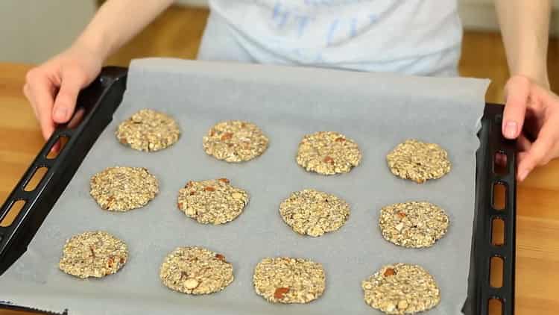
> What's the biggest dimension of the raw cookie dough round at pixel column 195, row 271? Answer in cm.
about 6.5 cm
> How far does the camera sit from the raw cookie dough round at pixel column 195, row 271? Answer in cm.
about 92.9 cm
